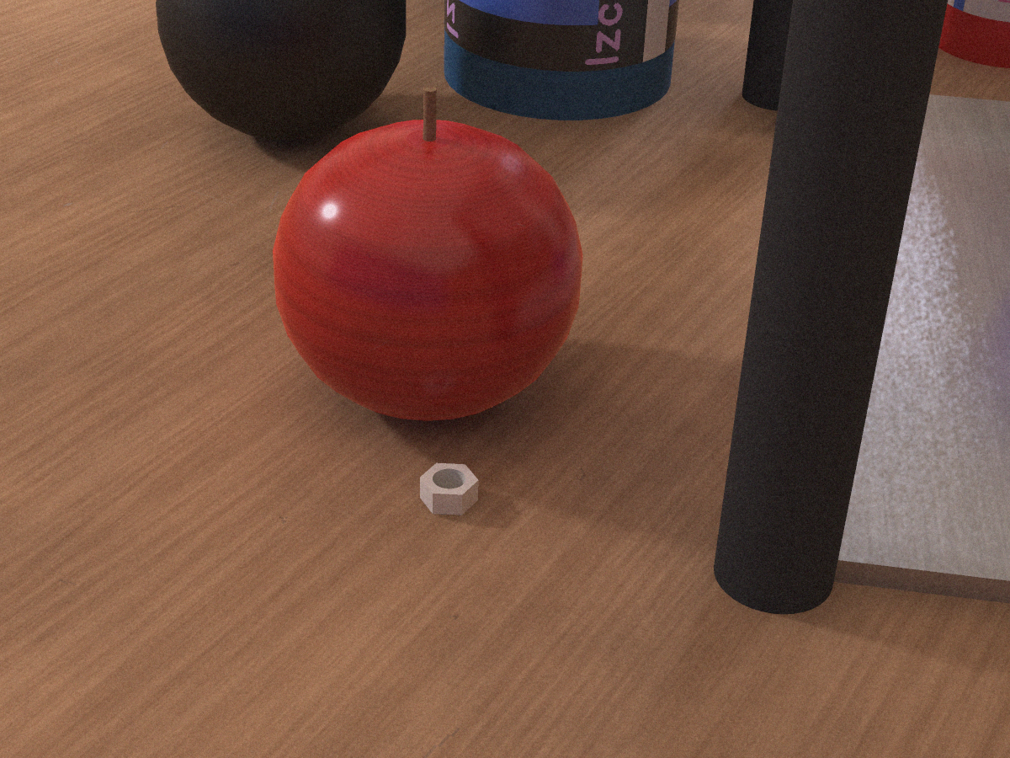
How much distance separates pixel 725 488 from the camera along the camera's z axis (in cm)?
27.1

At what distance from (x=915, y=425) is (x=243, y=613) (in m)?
0.140

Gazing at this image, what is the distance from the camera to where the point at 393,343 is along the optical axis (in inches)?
11.28

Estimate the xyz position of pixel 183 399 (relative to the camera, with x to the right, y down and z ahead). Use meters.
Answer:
(-0.067, 0.004, 0.322)

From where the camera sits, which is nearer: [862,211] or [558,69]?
[862,211]

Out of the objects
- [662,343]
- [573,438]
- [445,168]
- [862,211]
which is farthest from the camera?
[662,343]

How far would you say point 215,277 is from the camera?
1.197 feet

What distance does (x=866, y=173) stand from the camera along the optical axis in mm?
226

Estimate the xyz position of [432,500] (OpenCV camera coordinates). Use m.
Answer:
(-0.014, 0.023, 0.291)

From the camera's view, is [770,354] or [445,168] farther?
[445,168]

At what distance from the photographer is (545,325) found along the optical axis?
0.296 m

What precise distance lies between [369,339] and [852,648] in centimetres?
10.3

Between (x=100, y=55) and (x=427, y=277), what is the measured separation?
23.8cm

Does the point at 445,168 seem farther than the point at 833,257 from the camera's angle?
Yes

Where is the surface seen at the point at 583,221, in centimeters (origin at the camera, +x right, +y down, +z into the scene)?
(2.0, -4.0, 39.5)

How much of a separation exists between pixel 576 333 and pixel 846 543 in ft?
0.299

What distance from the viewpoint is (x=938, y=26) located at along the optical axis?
0.716 ft

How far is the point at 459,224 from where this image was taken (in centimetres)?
28.4

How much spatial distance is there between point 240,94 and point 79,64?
9.8 centimetres

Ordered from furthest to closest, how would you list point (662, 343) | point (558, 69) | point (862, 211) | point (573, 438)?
point (558, 69) → point (662, 343) → point (573, 438) → point (862, 211)

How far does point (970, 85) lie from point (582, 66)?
130 millimetres

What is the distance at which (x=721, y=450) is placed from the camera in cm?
31.3

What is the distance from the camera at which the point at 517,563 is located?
0.281m
